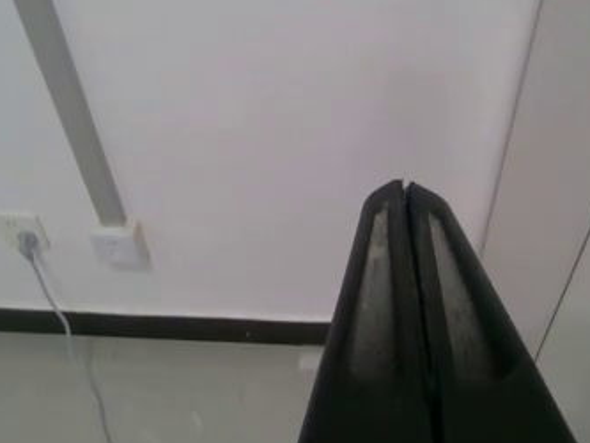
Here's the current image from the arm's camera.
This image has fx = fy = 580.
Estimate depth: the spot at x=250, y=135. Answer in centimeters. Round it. ~82 cm.
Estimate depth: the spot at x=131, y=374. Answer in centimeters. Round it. ~113 cm.
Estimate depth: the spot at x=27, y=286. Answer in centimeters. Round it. ~110 cm.
